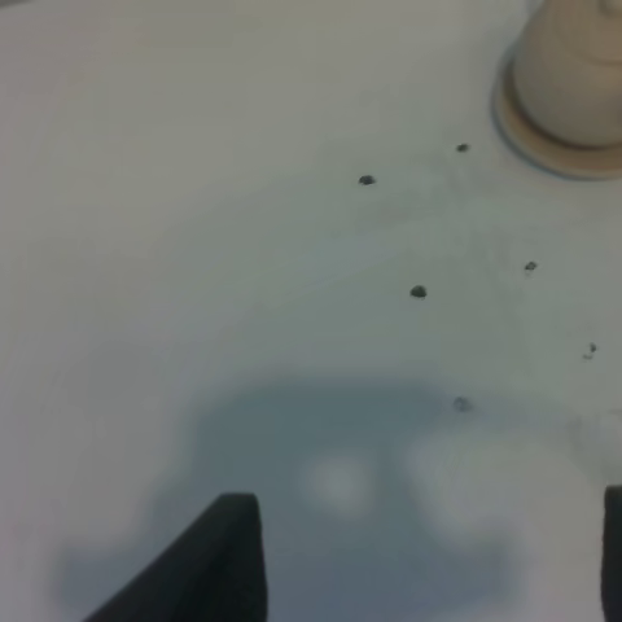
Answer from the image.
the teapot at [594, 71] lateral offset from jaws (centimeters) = right: 8.9
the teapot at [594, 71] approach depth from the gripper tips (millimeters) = 294
